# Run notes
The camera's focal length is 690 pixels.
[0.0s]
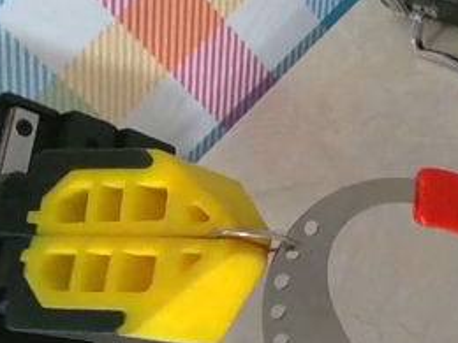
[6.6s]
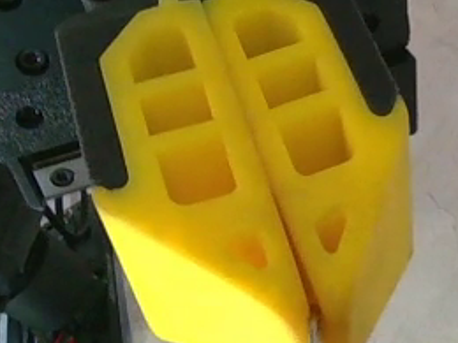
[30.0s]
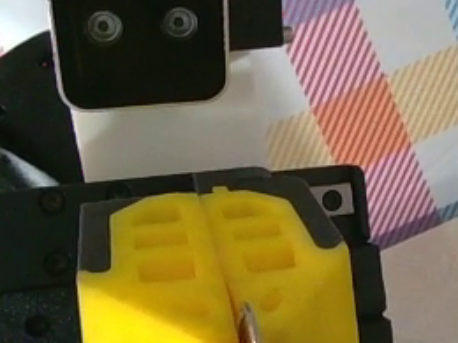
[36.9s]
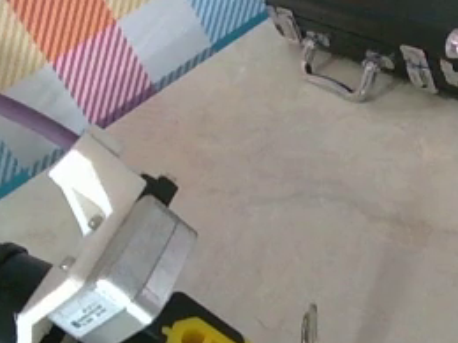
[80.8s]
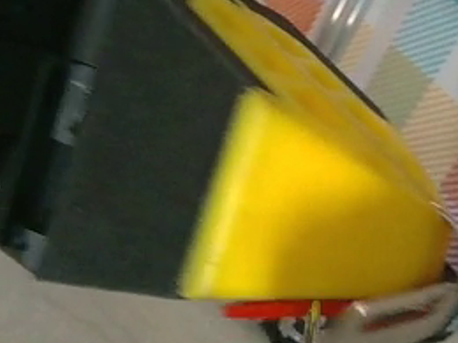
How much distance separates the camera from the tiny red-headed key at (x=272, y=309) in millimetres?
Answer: 111
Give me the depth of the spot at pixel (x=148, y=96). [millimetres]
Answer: 113
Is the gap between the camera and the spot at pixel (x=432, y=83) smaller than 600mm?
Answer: nope
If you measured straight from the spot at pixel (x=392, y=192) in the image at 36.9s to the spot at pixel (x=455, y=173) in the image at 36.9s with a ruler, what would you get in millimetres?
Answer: 46
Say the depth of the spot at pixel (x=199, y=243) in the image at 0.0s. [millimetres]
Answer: 178
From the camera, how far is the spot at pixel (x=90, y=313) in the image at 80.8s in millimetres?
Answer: 515
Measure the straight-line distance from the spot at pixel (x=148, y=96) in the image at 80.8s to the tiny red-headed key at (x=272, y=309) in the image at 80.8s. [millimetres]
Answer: 39
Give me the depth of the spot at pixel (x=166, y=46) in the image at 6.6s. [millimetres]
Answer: 118
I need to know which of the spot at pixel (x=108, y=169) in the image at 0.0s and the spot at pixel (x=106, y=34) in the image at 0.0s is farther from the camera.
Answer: spot at pixel (x=106, y=34) in the image at 0.0s
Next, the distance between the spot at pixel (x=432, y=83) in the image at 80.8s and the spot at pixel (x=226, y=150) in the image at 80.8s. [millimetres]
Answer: 728
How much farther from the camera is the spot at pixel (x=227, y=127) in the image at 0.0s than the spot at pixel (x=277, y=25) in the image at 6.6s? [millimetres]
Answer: 725
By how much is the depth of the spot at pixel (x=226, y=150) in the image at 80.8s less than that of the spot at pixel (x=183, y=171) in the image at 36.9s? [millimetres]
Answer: 519
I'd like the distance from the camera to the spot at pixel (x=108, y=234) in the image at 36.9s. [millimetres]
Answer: 236
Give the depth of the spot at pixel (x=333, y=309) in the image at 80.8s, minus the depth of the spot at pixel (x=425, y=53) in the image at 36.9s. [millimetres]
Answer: -394
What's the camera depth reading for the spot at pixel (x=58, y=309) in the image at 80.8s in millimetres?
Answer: 508
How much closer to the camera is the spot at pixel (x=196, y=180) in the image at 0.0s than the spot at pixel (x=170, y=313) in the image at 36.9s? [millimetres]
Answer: 104
